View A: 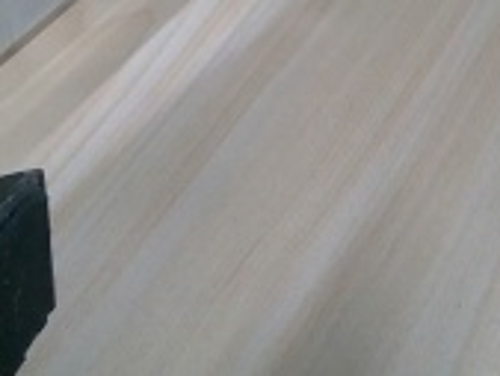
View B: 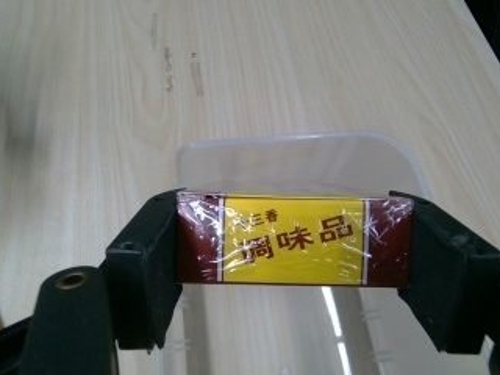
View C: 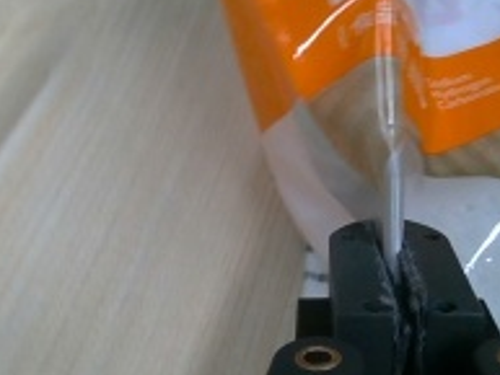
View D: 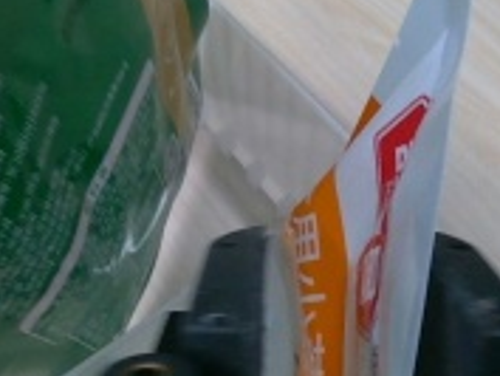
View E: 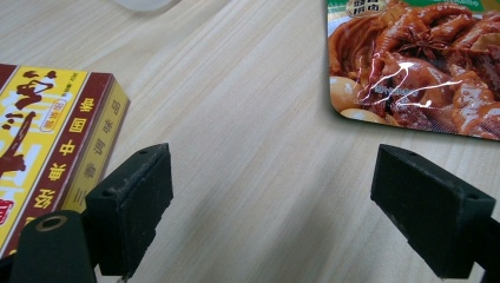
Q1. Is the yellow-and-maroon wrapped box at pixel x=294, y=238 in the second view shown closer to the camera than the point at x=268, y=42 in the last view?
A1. Yes

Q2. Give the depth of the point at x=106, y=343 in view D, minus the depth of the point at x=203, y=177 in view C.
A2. 8.1 cm

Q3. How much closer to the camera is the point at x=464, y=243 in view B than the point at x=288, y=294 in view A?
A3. 9.7 cm

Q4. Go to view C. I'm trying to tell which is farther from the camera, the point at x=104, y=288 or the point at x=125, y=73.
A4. The point at x=125, y=73

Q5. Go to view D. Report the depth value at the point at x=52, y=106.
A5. 14.3 cm

